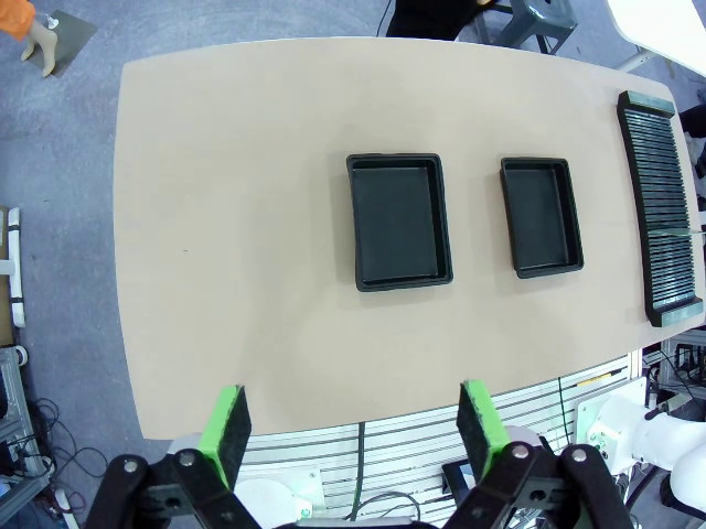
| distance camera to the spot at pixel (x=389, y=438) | 70 cm |
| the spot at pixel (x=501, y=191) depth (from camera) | 60 cm |
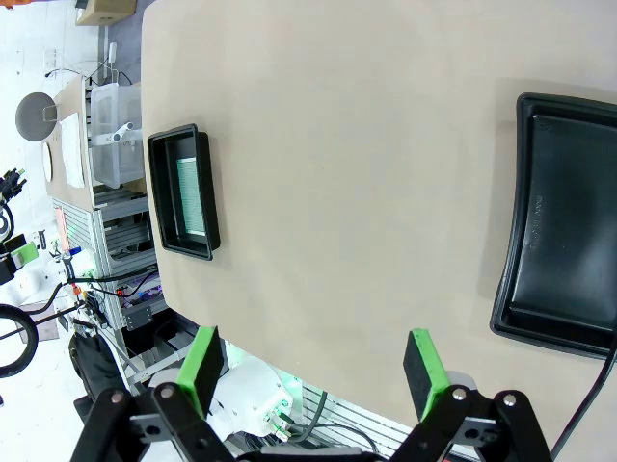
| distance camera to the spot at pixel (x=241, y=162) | 42 cm |
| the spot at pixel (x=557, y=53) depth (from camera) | 19 cm |
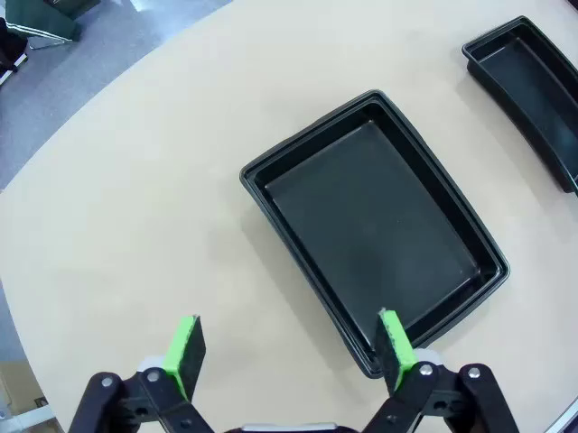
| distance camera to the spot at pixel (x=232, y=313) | 26 cm |
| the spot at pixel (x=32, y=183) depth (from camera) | 32 cm |
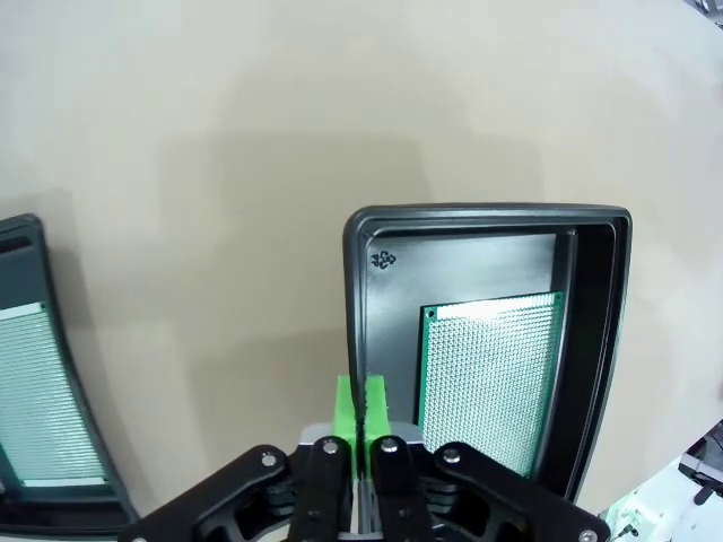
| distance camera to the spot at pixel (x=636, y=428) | 33 cm |
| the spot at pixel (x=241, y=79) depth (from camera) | 20 cm |
